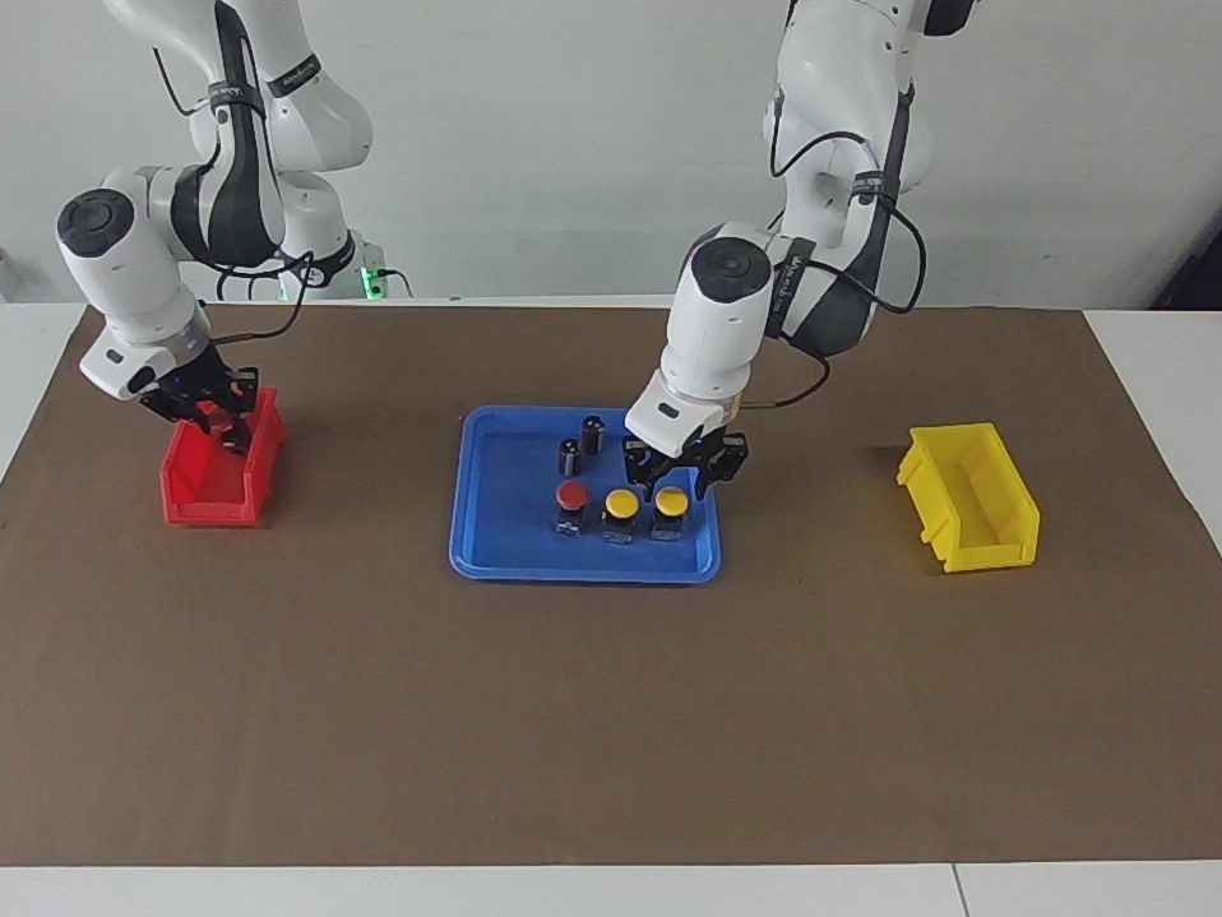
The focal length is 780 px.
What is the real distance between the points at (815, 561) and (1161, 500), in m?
0.49
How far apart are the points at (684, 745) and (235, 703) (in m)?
0.50
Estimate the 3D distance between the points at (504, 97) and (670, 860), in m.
1.43
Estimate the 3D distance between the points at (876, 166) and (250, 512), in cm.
80.0
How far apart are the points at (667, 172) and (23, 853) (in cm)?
163.5
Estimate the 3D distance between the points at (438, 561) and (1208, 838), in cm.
88.2
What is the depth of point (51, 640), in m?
0.91
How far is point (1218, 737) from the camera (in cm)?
87.6
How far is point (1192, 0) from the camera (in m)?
1.50
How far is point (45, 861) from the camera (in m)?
0.78
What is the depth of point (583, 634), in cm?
92.5
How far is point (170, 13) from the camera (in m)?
0.76
